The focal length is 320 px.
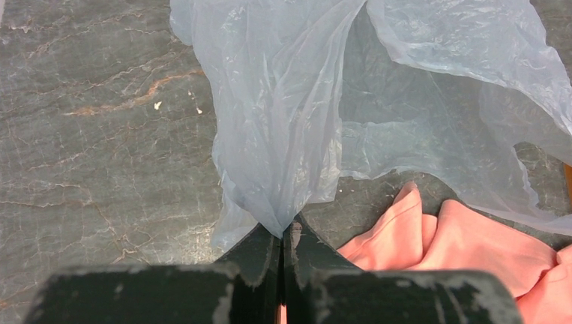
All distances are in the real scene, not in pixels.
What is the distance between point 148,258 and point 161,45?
0.796 feet

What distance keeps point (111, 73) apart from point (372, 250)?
0.353 m

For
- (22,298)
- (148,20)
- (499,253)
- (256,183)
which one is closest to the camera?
(256,183)

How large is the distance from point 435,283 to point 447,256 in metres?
0.355

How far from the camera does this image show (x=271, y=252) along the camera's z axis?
0.087 meters

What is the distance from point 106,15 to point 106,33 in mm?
24

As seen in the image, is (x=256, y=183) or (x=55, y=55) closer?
(x=256, y=183)

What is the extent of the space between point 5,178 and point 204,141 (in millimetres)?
209

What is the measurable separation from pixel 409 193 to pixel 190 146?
0.791 ft

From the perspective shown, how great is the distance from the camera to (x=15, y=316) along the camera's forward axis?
1.033 feet

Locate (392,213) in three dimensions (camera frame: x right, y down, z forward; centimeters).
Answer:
(11.2, 5.4, 33.9)

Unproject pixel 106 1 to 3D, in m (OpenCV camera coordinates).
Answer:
(-0.215, -0.193, 0.388)

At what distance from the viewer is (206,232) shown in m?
0.346

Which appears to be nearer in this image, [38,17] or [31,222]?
[31,222]

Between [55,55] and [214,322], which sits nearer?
[214,322]

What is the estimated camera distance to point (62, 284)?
0.032 metres

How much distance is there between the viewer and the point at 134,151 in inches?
14.03

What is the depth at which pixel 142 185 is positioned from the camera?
0.350m

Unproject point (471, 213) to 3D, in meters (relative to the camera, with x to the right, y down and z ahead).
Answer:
(0.213, 0.059, 0.367)

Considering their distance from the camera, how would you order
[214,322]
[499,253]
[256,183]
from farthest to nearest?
[499,253], [256,183], [214,322]

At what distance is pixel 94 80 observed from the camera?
14.48 inches

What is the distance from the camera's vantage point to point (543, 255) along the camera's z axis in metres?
0.360

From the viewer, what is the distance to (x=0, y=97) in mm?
355
